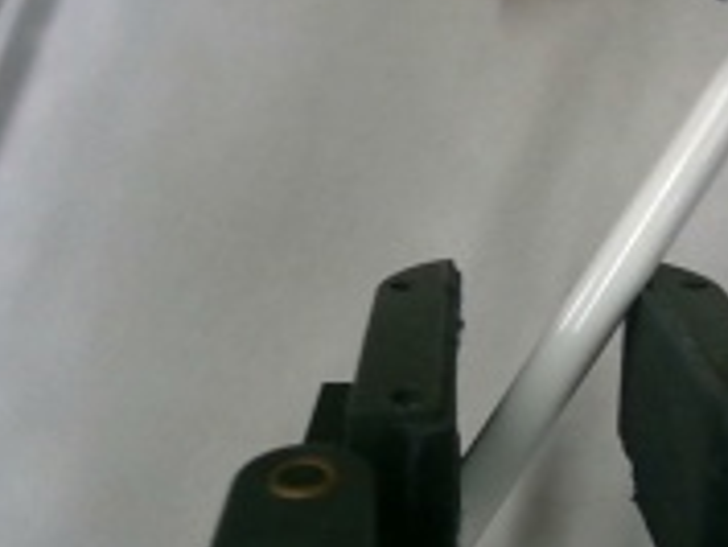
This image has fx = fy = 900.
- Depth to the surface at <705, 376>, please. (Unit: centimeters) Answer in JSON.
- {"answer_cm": 7.3}
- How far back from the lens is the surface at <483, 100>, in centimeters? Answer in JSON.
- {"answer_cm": 15.1}
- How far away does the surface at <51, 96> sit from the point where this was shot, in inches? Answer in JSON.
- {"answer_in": 7.0}
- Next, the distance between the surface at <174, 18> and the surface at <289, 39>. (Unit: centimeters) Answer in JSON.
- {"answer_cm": 2.5}
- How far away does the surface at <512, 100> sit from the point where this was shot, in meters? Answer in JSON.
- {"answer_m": 0.150}
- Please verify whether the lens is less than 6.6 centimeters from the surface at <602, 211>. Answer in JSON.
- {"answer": false}
